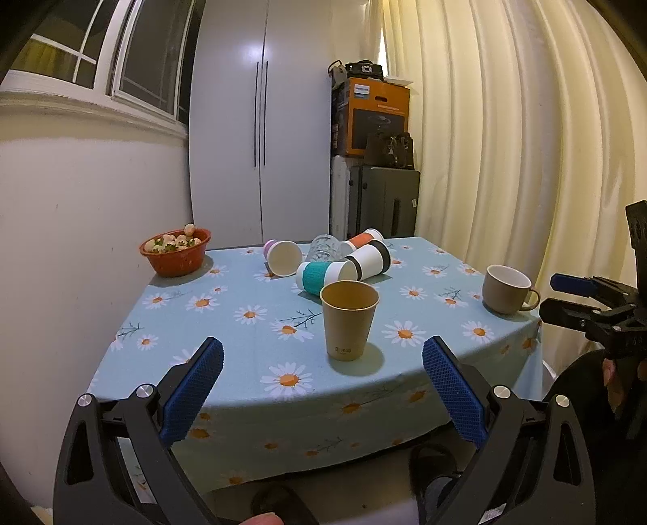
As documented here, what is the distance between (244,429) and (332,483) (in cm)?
39.0

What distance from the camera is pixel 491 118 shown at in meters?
0.766

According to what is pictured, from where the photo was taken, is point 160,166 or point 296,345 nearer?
point 296,345

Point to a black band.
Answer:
(384, 255)

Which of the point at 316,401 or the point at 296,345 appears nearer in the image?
the point at 316,401

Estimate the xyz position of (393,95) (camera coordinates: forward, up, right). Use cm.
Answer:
(128.7, 113.7, 44.5)

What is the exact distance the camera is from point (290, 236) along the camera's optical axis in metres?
1.845

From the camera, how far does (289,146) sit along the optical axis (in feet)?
5.148

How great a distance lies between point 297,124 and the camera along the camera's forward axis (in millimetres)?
1515

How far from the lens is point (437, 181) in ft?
4.166

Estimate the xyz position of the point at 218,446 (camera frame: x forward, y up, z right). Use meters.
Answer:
(0.253, -0.239, -0.144)

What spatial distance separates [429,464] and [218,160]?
6.168 ft

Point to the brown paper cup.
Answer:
(349, 318)

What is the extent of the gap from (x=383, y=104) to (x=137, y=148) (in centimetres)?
140.4

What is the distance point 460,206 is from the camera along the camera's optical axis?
44.38 inches

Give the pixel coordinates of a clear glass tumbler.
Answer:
(323, 247)

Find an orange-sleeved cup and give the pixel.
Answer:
[364, 239]

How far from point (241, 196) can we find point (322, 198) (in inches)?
23.09

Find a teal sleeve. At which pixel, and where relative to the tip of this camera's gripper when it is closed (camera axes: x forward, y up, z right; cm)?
[315,277], offset (29.0, 2.2, -1.6)

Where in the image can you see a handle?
[538, 301]

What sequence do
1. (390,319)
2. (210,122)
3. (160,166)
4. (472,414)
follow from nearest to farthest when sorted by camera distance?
(472,414) < (390,319) < (160,166) < (210,122)

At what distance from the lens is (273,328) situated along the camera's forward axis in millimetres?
363

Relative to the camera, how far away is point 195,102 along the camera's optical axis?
125.2 cm
